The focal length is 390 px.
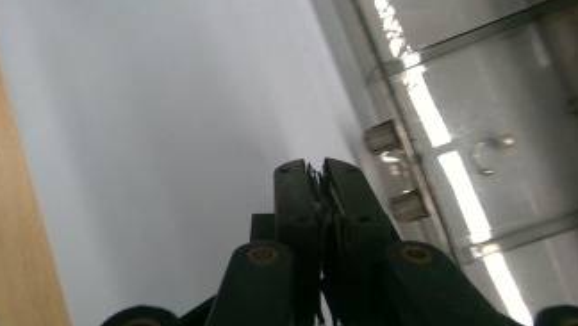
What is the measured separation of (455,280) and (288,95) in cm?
10.7

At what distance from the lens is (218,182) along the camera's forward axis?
0.154m

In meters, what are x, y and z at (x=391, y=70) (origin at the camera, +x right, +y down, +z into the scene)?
(0.039, -0.036, 0.151)

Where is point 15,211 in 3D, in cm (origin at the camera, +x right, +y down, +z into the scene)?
(-13.0, 2.3, 17.9)

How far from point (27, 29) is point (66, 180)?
0.068 m

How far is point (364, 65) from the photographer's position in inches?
6.00

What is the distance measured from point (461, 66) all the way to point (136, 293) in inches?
6.12

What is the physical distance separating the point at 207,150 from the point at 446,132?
3.66 inches

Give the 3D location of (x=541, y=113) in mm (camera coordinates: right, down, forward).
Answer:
(94, -19, 146)

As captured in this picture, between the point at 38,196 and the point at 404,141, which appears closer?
the point at 404,141

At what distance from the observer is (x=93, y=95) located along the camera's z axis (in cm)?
16.0

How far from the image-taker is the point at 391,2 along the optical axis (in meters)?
0.153

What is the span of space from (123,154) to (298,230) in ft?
0.363

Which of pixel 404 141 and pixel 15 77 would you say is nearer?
pixel 404 141

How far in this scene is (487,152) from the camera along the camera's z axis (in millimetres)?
147

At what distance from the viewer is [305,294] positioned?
74 mm

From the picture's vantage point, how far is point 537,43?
14.7cm

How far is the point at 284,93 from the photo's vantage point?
15.4 centimetres

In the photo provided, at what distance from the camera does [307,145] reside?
15.2 centimetres

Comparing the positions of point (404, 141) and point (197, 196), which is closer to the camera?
point (404, 141)

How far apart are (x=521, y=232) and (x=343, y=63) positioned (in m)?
0.092
